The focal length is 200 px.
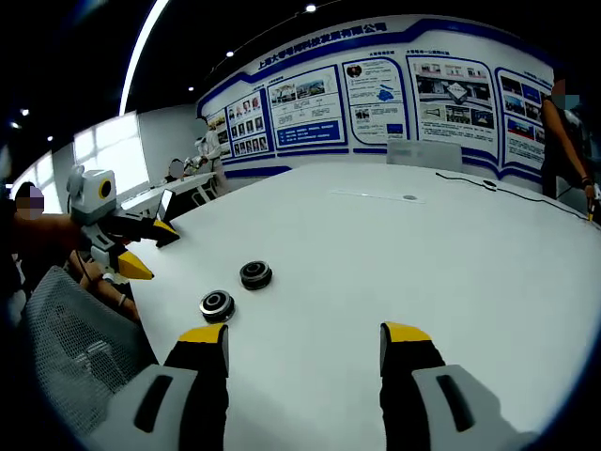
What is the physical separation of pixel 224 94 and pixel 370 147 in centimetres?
281.3

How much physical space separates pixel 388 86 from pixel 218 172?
220.4 cm

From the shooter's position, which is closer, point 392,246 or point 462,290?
point 462,290

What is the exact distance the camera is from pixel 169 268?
0.322 meters

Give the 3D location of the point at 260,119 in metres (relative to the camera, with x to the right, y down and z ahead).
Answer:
(-0.685, -1.762, 2.706)

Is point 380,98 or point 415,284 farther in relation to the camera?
point 380,98

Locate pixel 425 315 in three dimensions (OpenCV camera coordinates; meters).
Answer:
(0.129, 0.088, 0.171)

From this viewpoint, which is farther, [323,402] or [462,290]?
[462,290]

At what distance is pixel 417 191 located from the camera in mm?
536

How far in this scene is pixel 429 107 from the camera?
143.1 cm

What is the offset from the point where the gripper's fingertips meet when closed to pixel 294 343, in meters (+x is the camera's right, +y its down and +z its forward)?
(-0.014, 0.046, 0.047)

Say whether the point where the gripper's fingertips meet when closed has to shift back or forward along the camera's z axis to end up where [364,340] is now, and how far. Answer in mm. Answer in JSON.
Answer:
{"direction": "forward", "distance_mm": 38}

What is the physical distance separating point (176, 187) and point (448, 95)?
2884 millimetres

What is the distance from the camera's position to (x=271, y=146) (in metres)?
2.847

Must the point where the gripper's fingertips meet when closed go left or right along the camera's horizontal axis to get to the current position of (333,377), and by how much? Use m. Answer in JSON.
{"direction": "right", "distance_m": 0.021}

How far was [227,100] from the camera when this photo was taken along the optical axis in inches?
111.44

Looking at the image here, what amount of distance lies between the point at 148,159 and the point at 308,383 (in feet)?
14.562

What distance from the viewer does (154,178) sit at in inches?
121.02

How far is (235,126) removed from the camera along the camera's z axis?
3.036 meters

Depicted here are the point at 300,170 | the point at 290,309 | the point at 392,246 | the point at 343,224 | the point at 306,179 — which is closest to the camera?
the point at 290,309

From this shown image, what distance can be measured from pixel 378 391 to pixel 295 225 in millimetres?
344

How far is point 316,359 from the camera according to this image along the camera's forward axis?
0.153 metres

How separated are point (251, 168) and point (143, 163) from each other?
2313 mm

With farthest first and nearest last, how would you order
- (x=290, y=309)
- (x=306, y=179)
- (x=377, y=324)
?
(x=306, y=179) > (x=290, y=309) > (x=377, y=324)

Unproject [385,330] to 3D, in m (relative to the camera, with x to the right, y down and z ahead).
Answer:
(0.042, 0.050, 0.087)

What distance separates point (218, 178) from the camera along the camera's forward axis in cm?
217.8

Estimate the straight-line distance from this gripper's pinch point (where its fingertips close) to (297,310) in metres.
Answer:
0.091
